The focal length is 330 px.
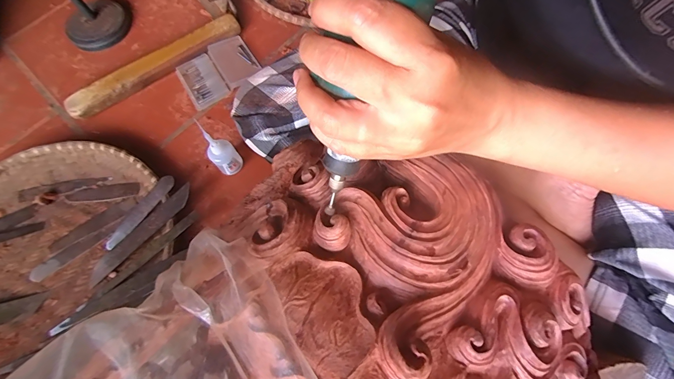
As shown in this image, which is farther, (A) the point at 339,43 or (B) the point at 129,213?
(B) the point at 129,213

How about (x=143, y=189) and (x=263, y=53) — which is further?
(x=263, y=53)

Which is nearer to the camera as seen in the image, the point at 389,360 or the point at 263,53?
the point at 389,360

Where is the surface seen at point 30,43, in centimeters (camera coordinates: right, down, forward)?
(-56.0, -26.7, 60.4)

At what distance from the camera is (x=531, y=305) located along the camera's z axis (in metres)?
0.227

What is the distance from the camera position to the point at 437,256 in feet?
0.734

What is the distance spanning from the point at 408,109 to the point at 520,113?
0.084 metres

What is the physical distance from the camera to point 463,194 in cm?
24.5

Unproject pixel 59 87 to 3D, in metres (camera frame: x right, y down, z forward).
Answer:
(-0.481, -0.177, 0.573)

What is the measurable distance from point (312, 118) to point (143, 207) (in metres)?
0.400

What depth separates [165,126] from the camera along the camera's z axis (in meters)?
0.543

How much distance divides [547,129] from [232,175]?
16.29 inches

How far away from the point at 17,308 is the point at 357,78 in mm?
541

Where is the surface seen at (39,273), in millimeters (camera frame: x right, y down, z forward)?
(-401, 114, 446)

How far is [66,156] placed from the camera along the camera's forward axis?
50.2 centimetres

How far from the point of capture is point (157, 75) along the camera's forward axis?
55.7 cm

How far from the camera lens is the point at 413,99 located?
152mm

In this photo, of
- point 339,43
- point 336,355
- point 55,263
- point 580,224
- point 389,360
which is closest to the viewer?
point 339,43

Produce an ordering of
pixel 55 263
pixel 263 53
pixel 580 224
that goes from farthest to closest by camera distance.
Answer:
pixel 263 53 → pixel 55 263 → pixel 580 224

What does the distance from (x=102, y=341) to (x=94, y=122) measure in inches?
18.41

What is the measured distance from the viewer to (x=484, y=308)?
223 mm

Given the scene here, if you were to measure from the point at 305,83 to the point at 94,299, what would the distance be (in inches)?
17.28

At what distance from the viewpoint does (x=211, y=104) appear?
0.547 m
